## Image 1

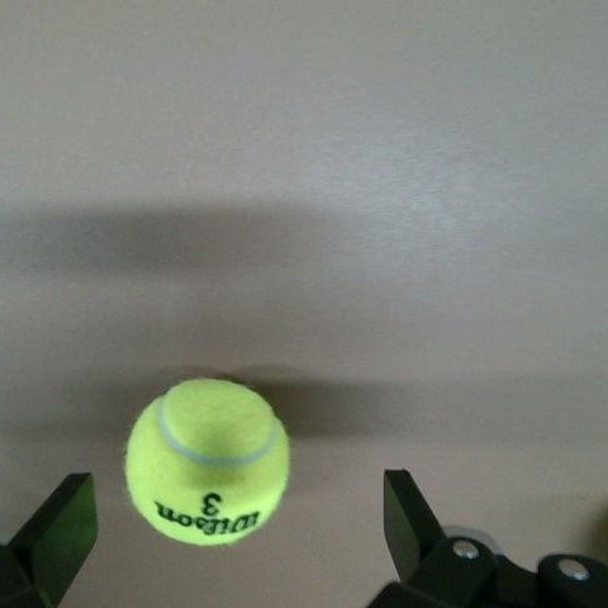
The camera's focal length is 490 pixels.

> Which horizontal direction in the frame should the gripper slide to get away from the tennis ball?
right
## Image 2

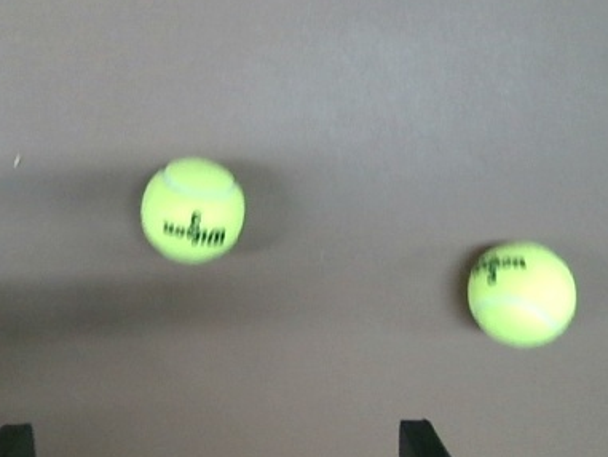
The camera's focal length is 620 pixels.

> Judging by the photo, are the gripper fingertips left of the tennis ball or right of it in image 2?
right
